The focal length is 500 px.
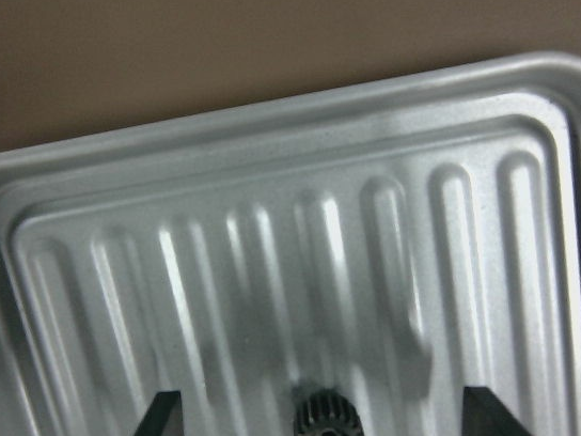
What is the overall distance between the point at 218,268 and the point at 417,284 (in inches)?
2.41

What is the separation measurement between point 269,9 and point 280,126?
0.107 ft

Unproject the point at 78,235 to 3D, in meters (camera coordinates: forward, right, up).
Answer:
(0.148, -0.063, -0.005)

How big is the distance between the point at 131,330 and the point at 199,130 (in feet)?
0.217

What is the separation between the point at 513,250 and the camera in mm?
153

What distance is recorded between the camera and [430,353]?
158mm

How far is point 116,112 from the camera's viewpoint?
144mm

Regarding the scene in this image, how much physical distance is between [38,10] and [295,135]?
80mm

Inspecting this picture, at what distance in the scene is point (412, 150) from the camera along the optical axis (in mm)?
146

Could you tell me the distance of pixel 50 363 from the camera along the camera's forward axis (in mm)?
155

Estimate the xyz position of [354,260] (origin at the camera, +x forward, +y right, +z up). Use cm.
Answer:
(15.2, 1.9, -1.3)

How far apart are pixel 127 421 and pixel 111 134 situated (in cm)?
9.2

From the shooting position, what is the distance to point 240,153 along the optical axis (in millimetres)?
145

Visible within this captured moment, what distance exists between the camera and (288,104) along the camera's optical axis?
0.135 m

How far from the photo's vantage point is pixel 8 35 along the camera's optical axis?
0.139 meters

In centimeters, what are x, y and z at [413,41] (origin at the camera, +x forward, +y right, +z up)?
(14.3, 3.5, 5.0)

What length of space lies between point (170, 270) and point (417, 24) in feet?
0.334

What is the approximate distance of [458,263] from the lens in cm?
15.3
